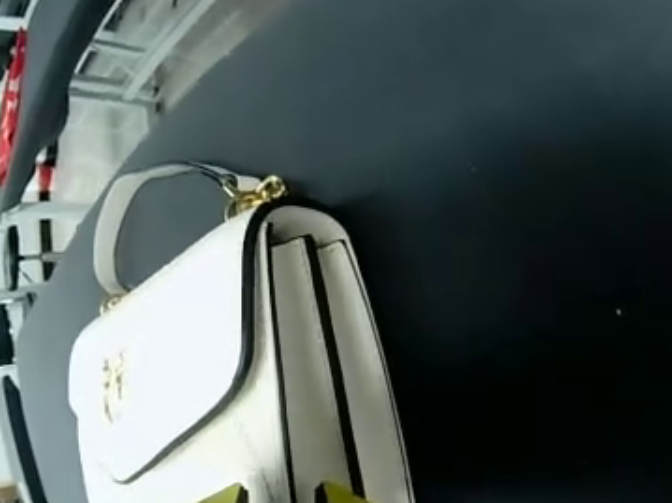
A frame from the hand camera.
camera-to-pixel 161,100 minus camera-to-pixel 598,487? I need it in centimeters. 163.3 centimetres
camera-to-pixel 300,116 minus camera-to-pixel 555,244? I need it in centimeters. 6.3 centimetres
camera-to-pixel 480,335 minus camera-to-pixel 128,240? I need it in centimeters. -15.1 centimetres
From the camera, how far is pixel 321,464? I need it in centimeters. 11.3 centimetres
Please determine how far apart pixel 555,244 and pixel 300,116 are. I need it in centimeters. 11.6 centimetres
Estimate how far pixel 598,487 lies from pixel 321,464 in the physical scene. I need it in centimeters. 9.3 centimetres
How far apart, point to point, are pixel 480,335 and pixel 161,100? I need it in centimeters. 198.7 centimetres
